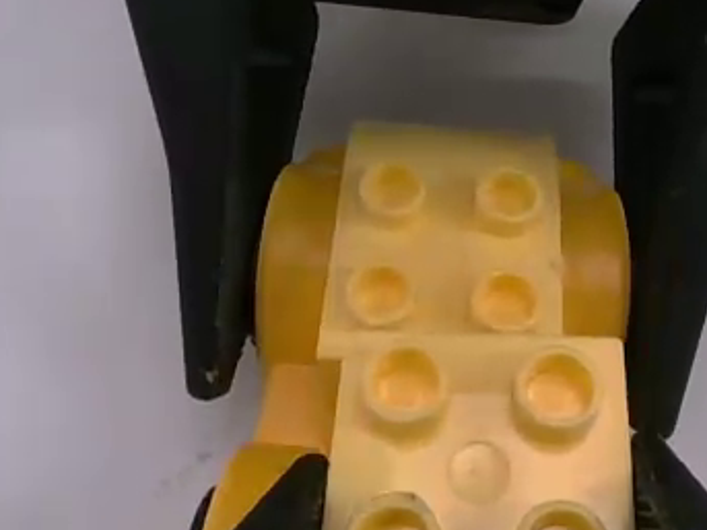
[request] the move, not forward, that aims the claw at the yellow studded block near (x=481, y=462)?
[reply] 0.1 inches to the right / 0.4 inches up
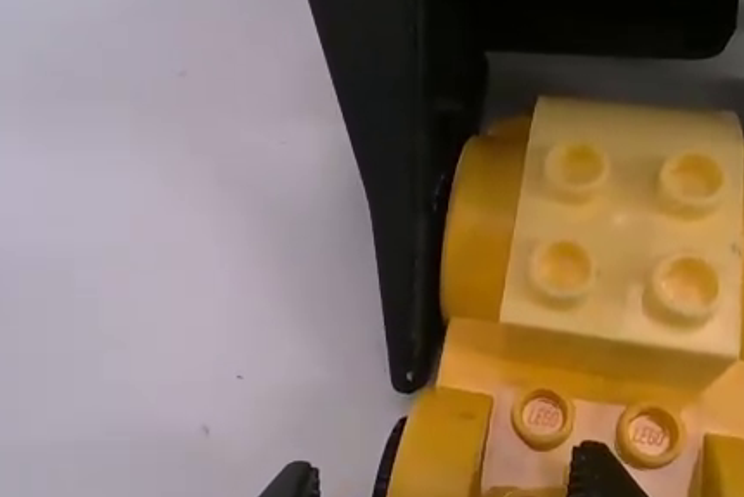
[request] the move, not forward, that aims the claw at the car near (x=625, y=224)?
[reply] 1.1 inches to the right / 1.3 inches up
